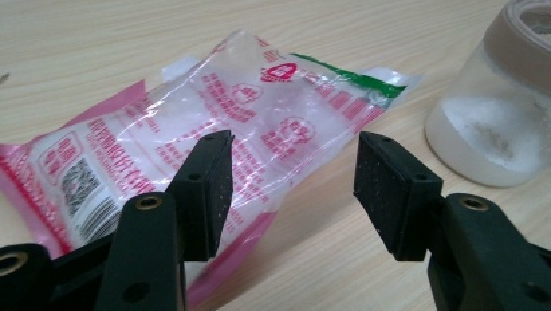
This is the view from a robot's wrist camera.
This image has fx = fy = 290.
Query: Taking depth into account, what's the distance between the spot at (32, 185) and the spot at (15, 8) (centimeters)?
Result: 24.6 cm
Query: distance camera the spot at (334, 268)
Answer in centimeters.
Result: 15.8 cm
Query: how far is it the spot at (343, 43) to the spot at (28, 173)
Answer in centimeters.
Result: 27.5 cm
Query: The spot at (32, 185) — depth (centimeters)?
Result: 15.7 cm
